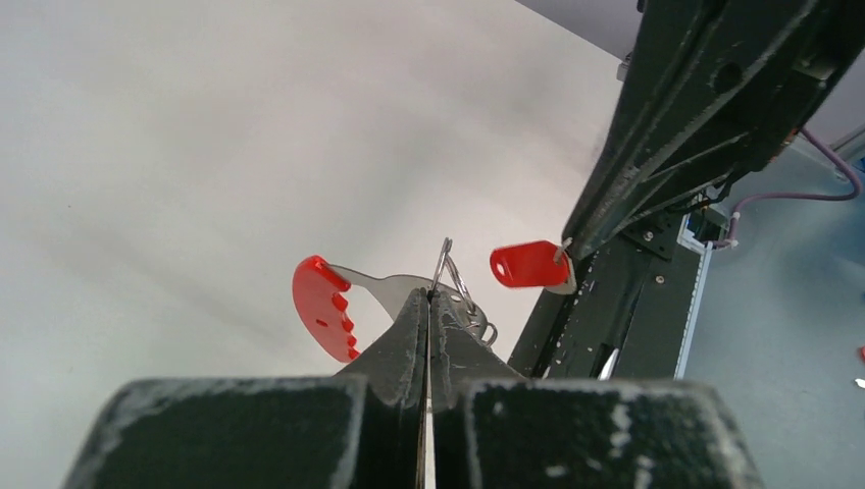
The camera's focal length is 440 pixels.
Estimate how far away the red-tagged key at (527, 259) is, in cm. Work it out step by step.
True size ≈ 1.8 cm
Edges: (525, 244), (533, 285)
Size in the image = sqrt((533 - 525)^2 + (285 - 244)^2) = 42 px
Depth = focal length * true size / size in the image = 440 * 1.8 / 42 = 18.9 cm
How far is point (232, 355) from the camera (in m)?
0.358
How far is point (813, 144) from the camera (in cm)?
64.8
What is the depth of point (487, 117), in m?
0.565
